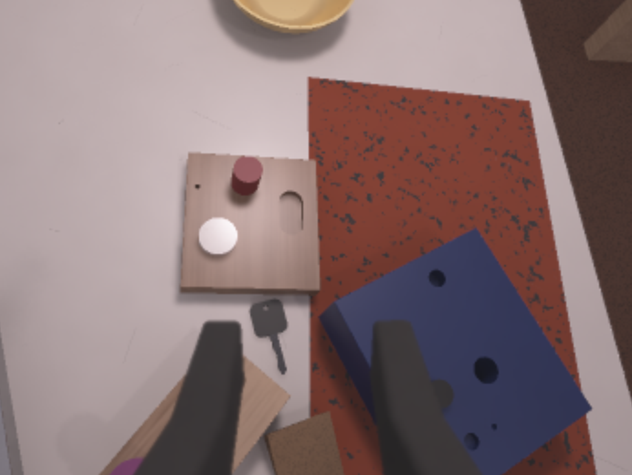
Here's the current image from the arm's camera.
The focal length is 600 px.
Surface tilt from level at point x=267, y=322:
0 degrees
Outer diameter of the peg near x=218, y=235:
31 millimeters
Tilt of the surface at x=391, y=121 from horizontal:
0 degrees
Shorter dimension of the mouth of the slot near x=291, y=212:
21 millimeters
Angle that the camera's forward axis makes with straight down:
22 degrees
